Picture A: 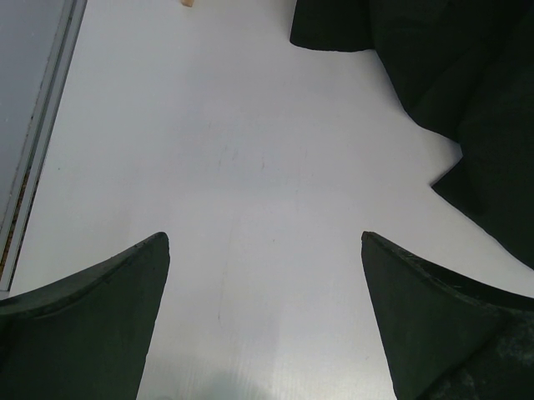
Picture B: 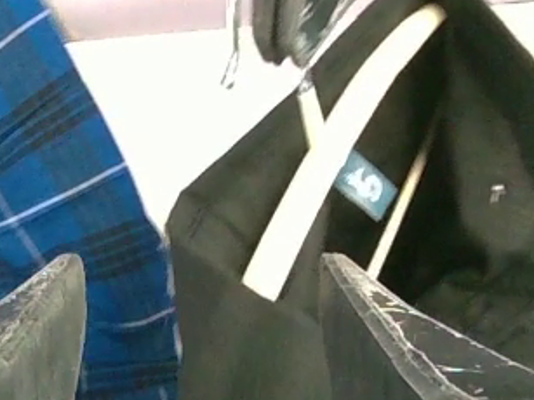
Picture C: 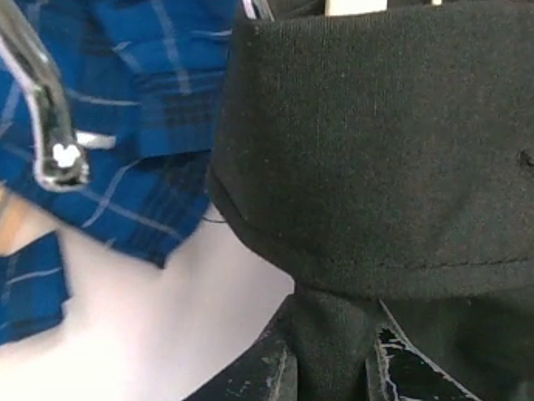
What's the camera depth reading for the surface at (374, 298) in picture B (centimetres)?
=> The distance from the camera to the surface at (374, 298) in picture B comes out to 11.7 centimeters.
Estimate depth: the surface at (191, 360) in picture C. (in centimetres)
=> Measured from the camera, the surface at (191, 360) in picture C is 52.5 centimeters away.
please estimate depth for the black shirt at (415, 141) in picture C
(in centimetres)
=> The camera is separated from the black shirt at (415, 141) in picture C by 9.4 centimeters.
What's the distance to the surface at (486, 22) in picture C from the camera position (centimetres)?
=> The distance between the lens and the surface at (486, 22) in picture C is 9.4 centimeters.
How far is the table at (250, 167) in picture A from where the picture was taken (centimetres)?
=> The table at (250, 167) in picture A sits 36.5 centimeters from the camera.
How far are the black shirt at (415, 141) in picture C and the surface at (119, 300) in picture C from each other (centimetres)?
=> The straight-line distance between the black shirt at (415, 141) in picture C and the surface at (119, 300) in picture C is 51.4 centimeters.
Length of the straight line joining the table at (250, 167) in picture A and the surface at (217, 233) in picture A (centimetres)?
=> The distance of the table at (250, 167) in picture A from the surface at (217, 233) in picture A is about 8.2 centimeters.
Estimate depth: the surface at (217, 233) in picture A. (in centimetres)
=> Measured from the camera, the surface at (217, 233) in picture A is 35.1 centimeters away.
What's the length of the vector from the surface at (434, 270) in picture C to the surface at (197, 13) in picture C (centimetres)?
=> Between the surface at (434, 270) in picture C and the surface at (197, 13) in picture C, the distance is 49.7 centimeters.
